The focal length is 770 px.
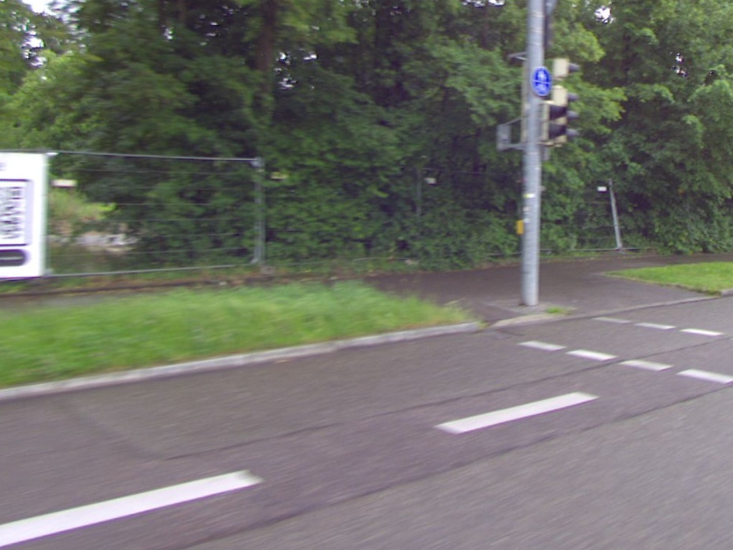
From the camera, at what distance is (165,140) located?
13.6 meters

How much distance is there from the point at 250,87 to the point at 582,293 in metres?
6.47

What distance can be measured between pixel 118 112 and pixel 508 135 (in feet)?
23.0

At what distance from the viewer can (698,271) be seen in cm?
1556

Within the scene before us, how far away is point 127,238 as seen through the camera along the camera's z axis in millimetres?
13473

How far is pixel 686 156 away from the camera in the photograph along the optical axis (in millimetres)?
19678

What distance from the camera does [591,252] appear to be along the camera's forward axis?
19.0 metres

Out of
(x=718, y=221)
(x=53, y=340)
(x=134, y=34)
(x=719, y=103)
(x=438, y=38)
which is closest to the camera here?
(x=53, y=340)

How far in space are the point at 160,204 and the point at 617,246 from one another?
12216 mm

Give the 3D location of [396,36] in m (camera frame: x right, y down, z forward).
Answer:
(0.63, -4.78, 15.82)

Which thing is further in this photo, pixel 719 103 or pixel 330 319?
pixel 719 103

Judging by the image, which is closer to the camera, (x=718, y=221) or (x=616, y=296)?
(x=616, y=296)

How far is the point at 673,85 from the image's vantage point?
19328mm

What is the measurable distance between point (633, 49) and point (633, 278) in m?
8.33

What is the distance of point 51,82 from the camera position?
14.9 meters

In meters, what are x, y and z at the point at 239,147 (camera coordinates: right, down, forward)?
(-2.55, -2.49, 15.70)

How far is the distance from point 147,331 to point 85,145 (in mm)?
7084

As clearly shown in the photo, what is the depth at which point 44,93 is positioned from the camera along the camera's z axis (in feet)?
49.5

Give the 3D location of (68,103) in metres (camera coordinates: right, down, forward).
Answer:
(-5.70, -3.19, 15.20)

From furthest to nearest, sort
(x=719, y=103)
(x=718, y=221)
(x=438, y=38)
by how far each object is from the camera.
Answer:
(x=718, y=221)
(x=719, y=103)
(x=438, y=38)

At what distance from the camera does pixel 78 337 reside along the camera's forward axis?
7.52 metres

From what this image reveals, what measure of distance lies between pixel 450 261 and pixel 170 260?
5.57m

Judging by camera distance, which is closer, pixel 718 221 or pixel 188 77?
pixel 188 77
